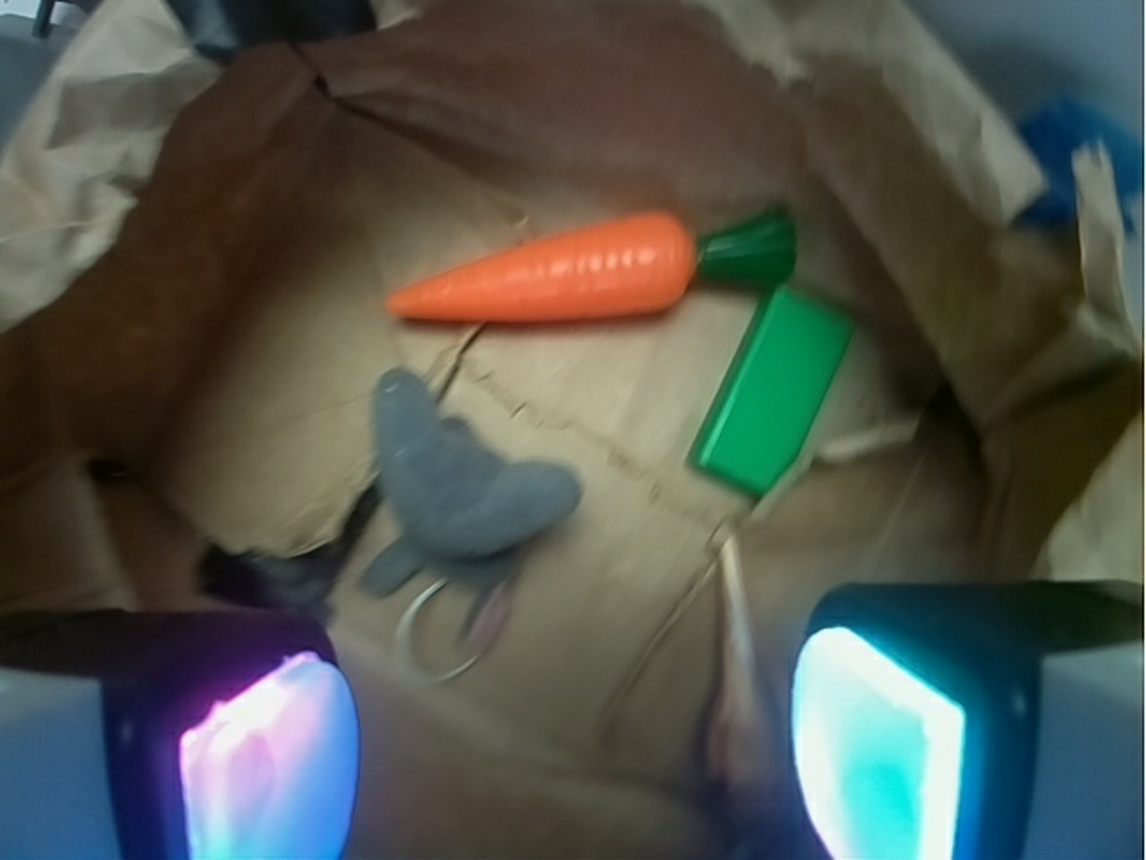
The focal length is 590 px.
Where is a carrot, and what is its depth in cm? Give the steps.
Position in the image: (547, 276)
Opposite edges: (532, 241), (552, 322)
Apparent size = sqrt((552 - 532)^2 + (322 - 241)^2) = 83 px
Real size: about 2.6 cm
Depth = focal length * real size / apparent size = 590 * 2.6 / 83 = 18.5 cm
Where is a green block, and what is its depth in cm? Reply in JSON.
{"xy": [774, 393], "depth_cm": 18.5}
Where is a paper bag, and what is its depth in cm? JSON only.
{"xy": [163, 108], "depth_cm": 11.4}
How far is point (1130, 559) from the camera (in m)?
0.087
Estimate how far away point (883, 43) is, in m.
0.116
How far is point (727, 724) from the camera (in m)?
0.173
